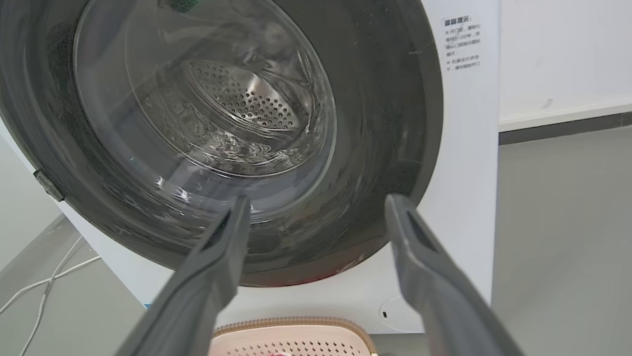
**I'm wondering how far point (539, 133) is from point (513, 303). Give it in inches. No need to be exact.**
22 in

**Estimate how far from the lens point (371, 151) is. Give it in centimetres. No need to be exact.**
35 cm

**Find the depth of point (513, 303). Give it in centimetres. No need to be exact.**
61 cm

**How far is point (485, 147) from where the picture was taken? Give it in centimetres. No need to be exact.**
37 cm

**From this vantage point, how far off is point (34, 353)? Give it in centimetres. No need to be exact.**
83 cm

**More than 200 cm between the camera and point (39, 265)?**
no

